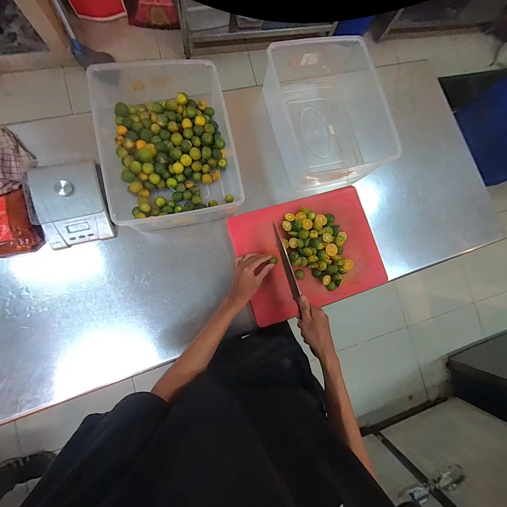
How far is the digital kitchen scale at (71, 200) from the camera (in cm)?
53.1
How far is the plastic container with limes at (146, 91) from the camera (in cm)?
55.3
